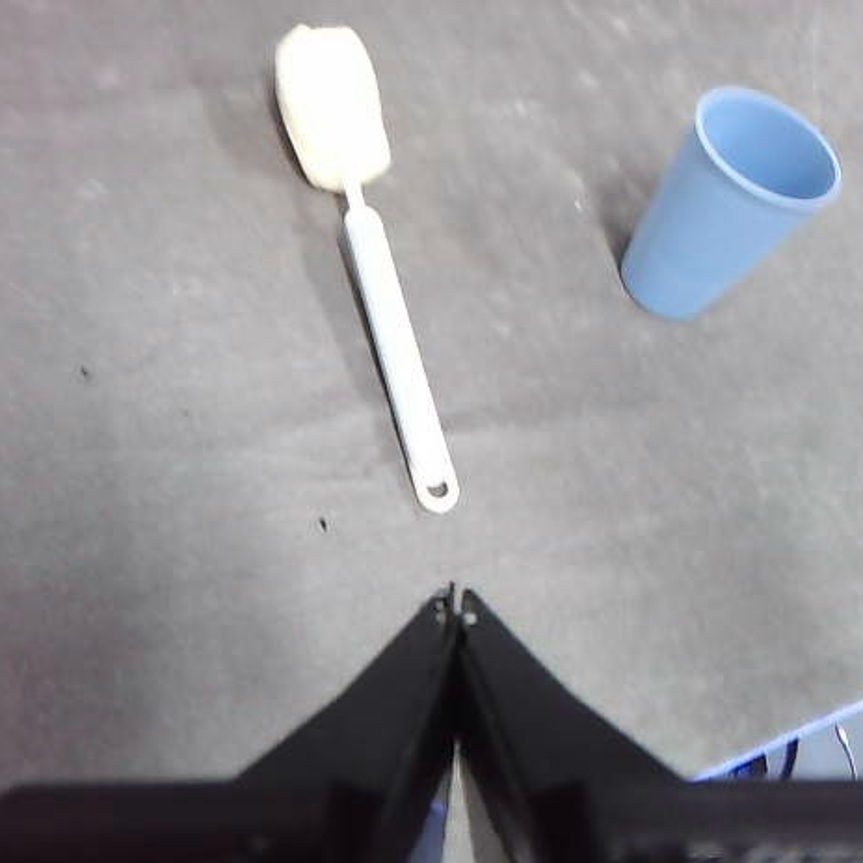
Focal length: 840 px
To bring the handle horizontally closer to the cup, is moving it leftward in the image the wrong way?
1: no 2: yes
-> 2
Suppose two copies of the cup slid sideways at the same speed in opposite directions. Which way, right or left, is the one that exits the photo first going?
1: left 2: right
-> 2
